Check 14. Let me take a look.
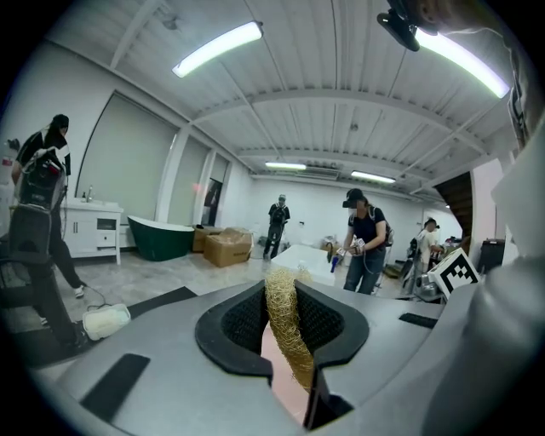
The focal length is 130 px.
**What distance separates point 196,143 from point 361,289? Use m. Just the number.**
4.15

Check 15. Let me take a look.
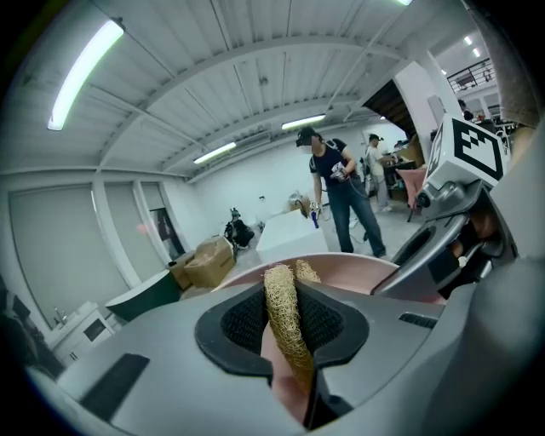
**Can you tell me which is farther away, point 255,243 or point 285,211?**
point 285,211

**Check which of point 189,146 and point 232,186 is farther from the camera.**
point 232,186

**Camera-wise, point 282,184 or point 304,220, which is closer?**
point 304,220

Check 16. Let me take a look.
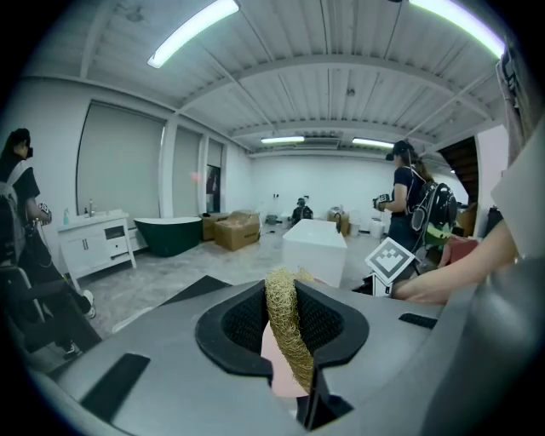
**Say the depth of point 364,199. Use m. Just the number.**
3.75

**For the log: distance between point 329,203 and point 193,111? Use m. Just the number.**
4.54

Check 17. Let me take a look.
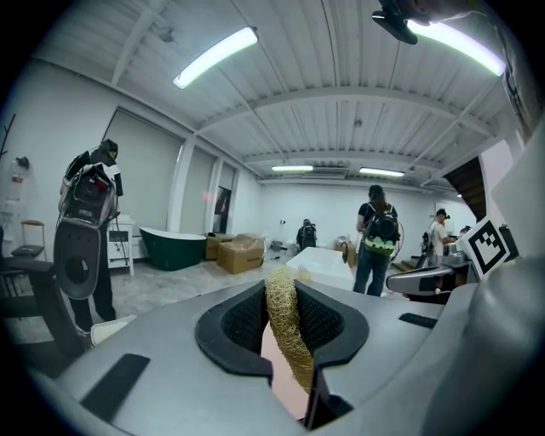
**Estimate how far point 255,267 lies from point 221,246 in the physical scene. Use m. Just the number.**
0.83

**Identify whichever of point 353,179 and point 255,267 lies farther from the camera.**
point 353,179

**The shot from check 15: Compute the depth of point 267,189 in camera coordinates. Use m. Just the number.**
4.27

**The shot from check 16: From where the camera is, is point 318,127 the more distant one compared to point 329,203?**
no

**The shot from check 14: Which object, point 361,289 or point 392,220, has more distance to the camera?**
point 392,220

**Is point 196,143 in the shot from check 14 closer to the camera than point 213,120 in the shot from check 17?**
no

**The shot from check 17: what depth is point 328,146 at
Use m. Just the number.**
2.72

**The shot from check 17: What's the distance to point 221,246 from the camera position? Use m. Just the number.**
2.33

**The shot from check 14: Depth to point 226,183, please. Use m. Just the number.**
3.81

